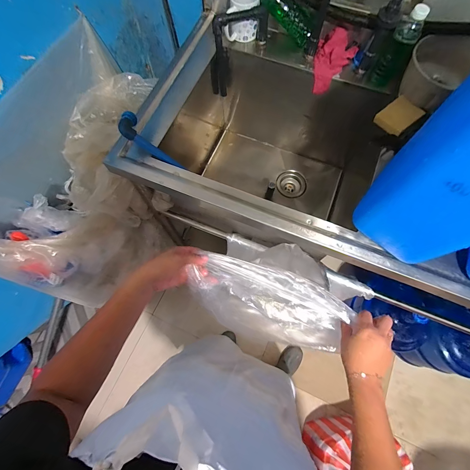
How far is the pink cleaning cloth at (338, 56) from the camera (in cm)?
72.6
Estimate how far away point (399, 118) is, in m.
0.633
